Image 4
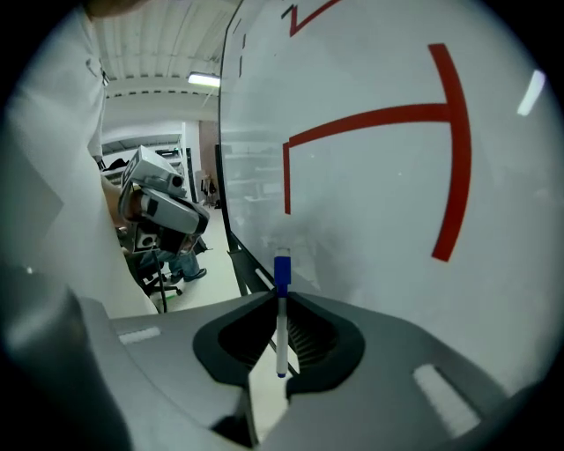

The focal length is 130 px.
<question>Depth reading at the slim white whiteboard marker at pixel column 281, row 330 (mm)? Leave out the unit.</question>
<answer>102</answer>
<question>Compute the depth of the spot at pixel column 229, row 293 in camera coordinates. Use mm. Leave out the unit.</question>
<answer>1115</answer>
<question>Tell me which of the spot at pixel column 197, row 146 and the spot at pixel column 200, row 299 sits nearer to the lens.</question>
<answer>spot at pixel column 200, row 299</answer>
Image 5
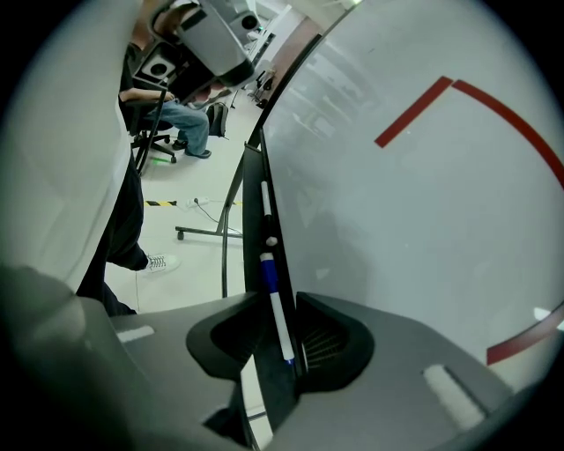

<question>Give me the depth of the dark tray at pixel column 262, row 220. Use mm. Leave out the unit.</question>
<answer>175</answer>
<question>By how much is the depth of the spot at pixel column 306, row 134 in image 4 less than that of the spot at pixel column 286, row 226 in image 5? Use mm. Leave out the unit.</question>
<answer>52</answer>
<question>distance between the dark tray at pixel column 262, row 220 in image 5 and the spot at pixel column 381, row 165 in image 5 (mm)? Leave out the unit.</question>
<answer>143</answer>
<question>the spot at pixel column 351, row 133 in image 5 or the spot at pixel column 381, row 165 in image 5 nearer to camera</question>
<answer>spot at pixel column 381, row 165 in image 5</answer>
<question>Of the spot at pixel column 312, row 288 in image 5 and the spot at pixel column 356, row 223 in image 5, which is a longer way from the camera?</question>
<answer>spot at pixel column 312, row 288 in image 5</answer>
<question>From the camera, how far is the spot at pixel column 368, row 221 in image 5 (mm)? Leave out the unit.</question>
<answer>77</answer>
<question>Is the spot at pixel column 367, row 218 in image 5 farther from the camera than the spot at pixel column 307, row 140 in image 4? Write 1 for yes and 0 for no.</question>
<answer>0</answer>
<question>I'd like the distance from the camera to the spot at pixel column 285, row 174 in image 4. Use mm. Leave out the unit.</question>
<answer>144</answer>
